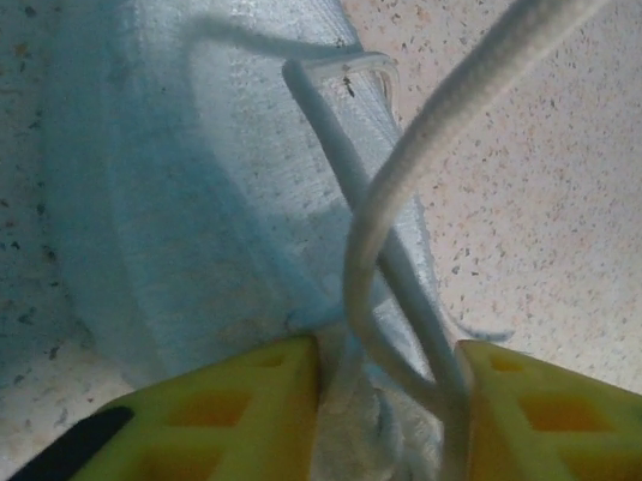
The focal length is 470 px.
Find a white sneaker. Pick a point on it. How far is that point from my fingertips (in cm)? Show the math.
Where the fingertips would meet: pixel (386, 364), depth ≈ 9.3 cm
White sneaker: pixel (201, 214), depth ≈ 8.5 cm
Forward = object depth − fingertip depth = 8.5 − 9.3 = -0.8 cm
Right of the fingertips ≈ -3.4 cm
Down from the fingertips ≈ -3.0 cm
Distance = √(forward² + right² + down²) = √((-0.8)² + (-3.4)² + (-3.0)²) = 4.6 cm
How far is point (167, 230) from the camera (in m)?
0.084
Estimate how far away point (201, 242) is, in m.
0.084
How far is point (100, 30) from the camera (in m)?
0.085
